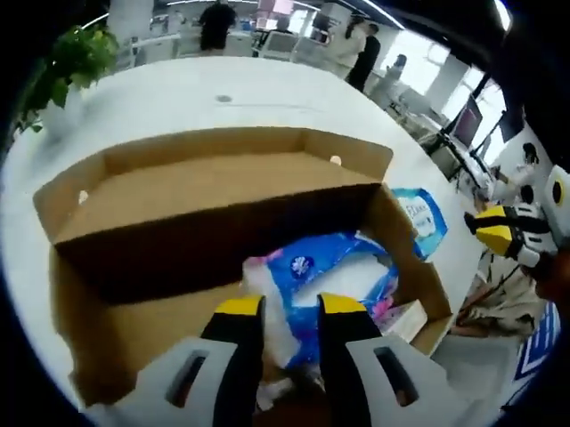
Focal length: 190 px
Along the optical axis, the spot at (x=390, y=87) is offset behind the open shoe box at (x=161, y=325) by 3131 mm.
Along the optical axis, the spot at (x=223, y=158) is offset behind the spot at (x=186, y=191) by 101 mm.
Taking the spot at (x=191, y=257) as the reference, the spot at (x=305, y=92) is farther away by 378 mm.
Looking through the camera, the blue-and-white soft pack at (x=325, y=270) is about 135 mm away.
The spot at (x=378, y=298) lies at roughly 138 mm from the camera.
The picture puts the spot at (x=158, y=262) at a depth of 110 mm.
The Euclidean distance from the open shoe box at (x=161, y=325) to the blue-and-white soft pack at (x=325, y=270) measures 154 mm.
